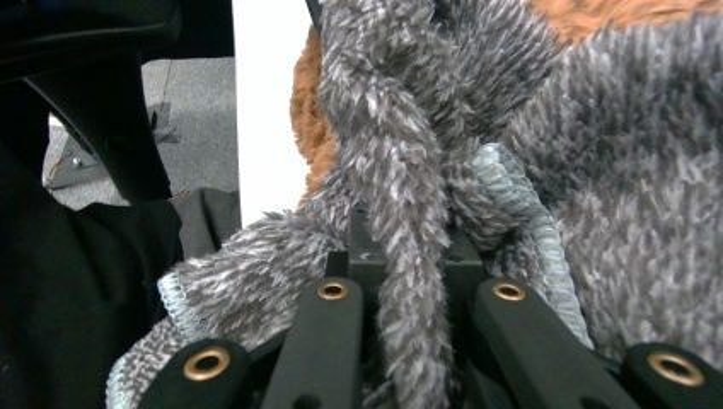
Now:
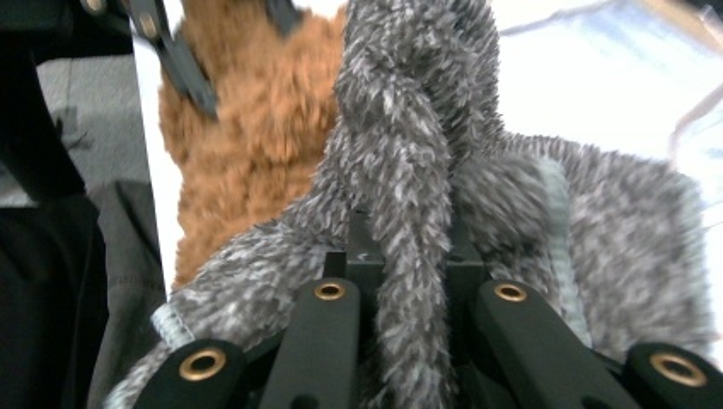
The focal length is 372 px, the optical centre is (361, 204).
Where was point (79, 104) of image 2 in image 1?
[172, 101]
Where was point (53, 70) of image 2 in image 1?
[155, 69]
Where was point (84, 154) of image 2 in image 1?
[171, 148]
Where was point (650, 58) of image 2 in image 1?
out of view
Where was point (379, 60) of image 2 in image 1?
moved
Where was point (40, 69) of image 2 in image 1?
[144, 66]
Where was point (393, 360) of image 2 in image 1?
moved
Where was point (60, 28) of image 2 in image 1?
[168, 30]
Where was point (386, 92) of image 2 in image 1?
moved
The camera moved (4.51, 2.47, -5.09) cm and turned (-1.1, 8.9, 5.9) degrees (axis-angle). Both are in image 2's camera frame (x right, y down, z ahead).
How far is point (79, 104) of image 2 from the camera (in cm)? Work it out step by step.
Match in image 1: (172, 101)
Lens distortion: small
With the camera's turn undone = (172, 101) rotated by (1.1, -8.9, -5.9) degrees = (80, 108)
Parallax in y = 108 - 104 = 4 px, too small to triangulate
Estimated depth ~ 132.9 cm
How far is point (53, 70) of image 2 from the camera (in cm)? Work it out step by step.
Match in image 1: (155, 69)
Lens distortion: small
With the camera's turn undone = (155, 69) rotated by (1.1, -8.9, -5.9) degrees = (54, 73)
Parallax in y = 73 - 70 = 3 px, too small to triangulate
Estimated depth ~ 144.5 cm
